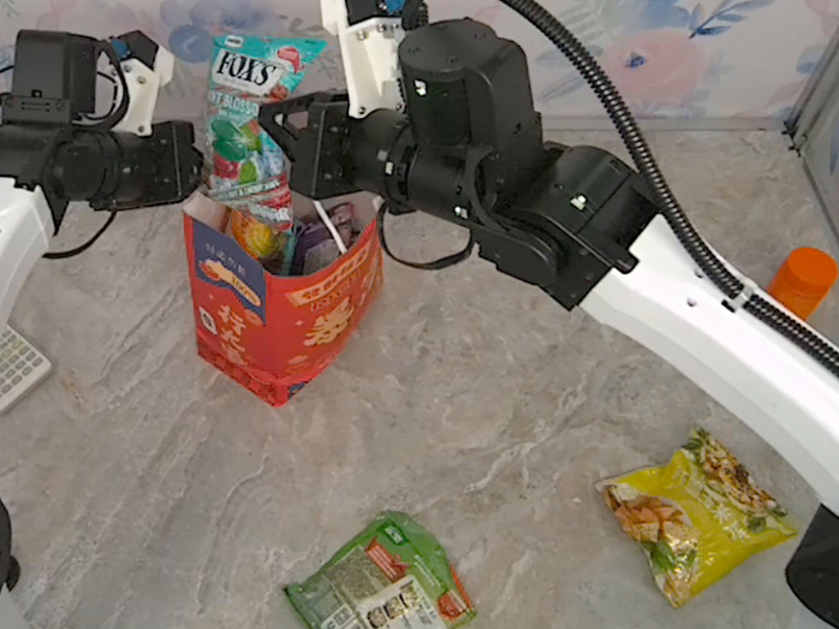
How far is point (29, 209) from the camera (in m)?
0.564
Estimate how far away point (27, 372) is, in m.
0.977
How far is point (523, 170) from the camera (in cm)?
52.6
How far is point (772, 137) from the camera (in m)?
1.233
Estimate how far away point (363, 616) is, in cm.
81.9
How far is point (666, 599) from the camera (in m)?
0.838
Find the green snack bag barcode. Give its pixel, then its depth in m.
(387, 598), 0.829 m
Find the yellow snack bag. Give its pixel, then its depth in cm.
(696, 517), 85.4 cm
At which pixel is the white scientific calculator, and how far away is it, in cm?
(16, 367), 97.9 cm
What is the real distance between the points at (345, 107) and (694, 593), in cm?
58.9
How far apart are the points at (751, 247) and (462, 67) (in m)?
0.780
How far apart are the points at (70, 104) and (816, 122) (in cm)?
104.1
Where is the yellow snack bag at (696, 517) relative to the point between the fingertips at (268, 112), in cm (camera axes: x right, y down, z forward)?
39.6, 36.4, 17.8
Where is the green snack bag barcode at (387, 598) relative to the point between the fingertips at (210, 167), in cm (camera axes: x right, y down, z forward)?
16.4, 39.8, -1.0
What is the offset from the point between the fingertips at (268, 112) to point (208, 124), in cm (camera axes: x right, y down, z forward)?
-5.3, 0.3, 5.8
